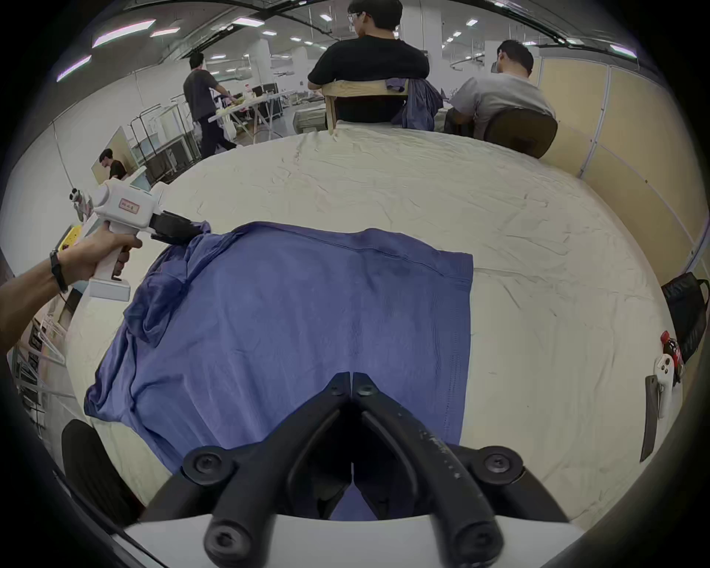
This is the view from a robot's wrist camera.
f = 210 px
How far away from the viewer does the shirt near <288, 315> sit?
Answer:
8.3 inches.
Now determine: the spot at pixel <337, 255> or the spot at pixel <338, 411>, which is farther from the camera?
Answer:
The spot at pixel <337, 255>.
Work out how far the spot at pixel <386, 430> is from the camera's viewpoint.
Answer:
2.4 inches.
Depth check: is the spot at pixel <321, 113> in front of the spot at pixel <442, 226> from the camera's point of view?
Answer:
No.
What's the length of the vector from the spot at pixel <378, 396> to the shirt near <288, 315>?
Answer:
6.0 inches.
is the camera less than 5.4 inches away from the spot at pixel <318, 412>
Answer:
Yes.
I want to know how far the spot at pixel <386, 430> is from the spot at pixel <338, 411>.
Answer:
0.9 inches.
